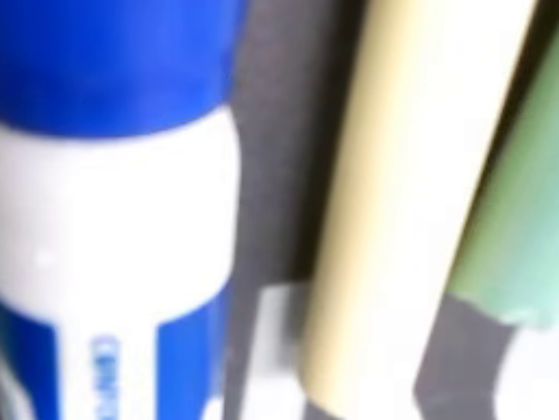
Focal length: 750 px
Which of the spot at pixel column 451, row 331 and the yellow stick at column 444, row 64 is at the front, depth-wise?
the yellow stick at column 444, row 64
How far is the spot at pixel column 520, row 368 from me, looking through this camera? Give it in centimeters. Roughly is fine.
8cm
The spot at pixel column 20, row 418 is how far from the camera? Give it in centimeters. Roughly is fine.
5cm
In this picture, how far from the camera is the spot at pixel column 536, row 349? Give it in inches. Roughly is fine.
3in
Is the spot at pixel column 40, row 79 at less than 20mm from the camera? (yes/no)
no
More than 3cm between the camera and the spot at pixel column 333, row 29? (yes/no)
yes
